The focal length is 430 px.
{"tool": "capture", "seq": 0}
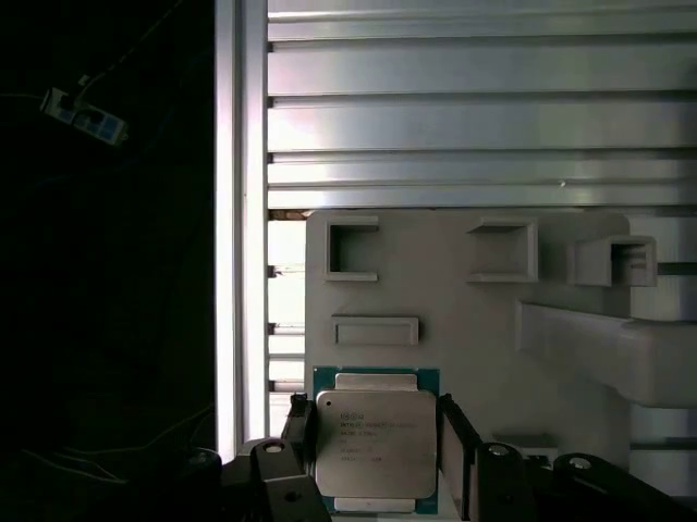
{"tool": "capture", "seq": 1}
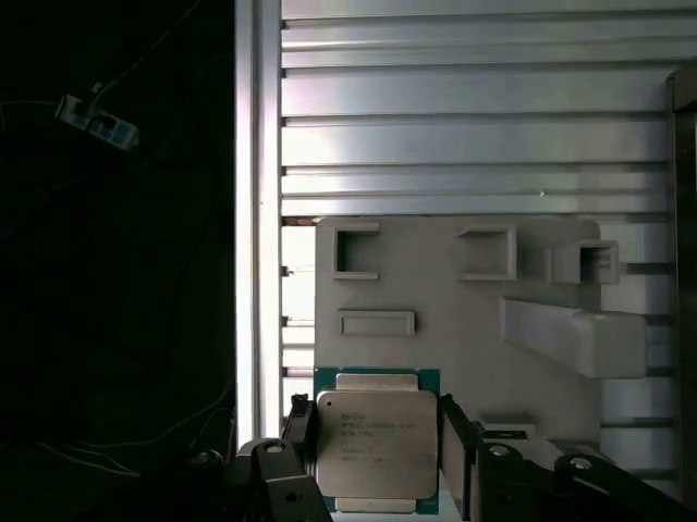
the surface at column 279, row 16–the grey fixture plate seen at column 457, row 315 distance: 11 in
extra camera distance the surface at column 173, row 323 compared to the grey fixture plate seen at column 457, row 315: 33 in
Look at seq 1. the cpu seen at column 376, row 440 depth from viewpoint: 6 in
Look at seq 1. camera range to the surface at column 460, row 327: 13 in
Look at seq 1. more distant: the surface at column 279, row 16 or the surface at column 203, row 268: the surface at column 203, row 268
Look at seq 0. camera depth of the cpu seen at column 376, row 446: 6 in
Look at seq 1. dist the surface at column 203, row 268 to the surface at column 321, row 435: 43 in
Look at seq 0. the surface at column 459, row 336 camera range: 11 in
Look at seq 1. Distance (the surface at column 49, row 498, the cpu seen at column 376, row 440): 58 in
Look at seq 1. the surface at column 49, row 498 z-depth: 47 in
